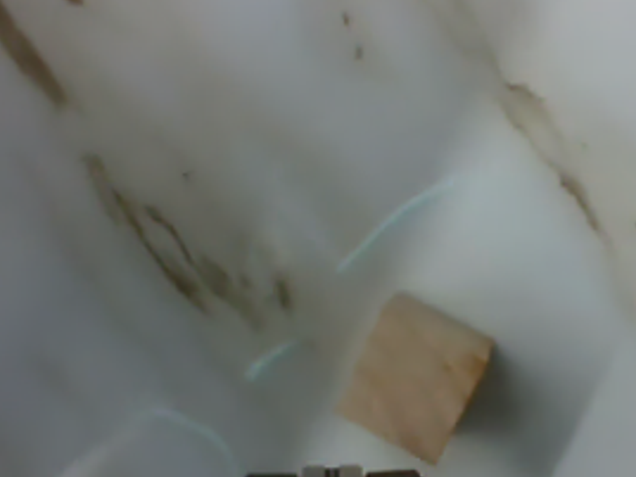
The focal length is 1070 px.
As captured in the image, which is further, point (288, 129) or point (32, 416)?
point (32, 416)

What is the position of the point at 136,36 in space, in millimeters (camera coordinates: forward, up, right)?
(307, 58, -52)

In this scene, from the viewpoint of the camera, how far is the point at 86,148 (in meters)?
0.314

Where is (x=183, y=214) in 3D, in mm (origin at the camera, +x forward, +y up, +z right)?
(310, 7, -39)

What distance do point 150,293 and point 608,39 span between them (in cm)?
14.8

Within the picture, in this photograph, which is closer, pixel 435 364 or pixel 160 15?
pixel 435 364

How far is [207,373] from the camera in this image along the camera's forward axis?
315 millimetres

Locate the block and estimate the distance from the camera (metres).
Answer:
[414, 378], 0.273 metres

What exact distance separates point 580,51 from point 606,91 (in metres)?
0.013

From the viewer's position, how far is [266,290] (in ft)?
1.011

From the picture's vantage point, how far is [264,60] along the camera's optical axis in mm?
300

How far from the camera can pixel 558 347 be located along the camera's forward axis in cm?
29.3

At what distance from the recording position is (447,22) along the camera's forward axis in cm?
28.9

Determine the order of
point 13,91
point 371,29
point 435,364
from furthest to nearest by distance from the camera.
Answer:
point 13,91, point 371,29, point 435,364

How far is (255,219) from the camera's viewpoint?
12.06 inches

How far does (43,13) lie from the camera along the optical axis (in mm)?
311

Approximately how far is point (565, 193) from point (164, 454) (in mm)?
139

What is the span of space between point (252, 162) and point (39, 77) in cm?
6.8
